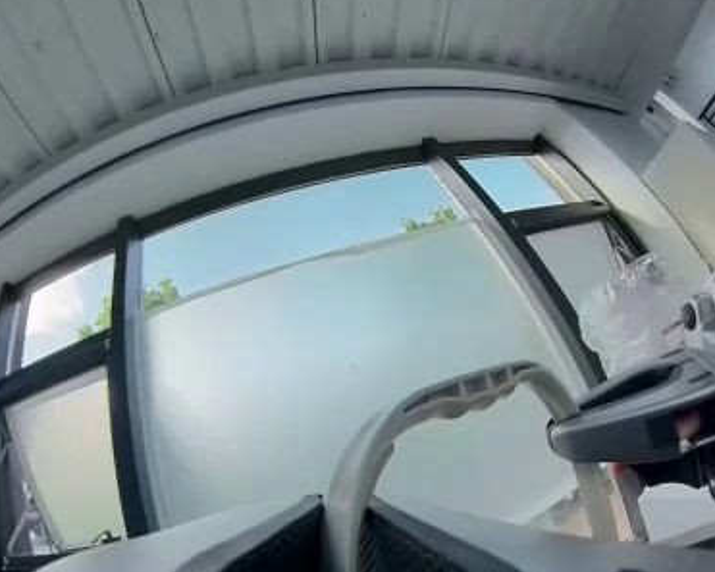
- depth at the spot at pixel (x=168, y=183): 1235 mm
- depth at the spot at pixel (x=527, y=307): 1171 mm
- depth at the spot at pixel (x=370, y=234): 1328 mm
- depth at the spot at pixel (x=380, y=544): 66 mm
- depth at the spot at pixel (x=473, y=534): 56 mm
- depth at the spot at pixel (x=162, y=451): 753 mm
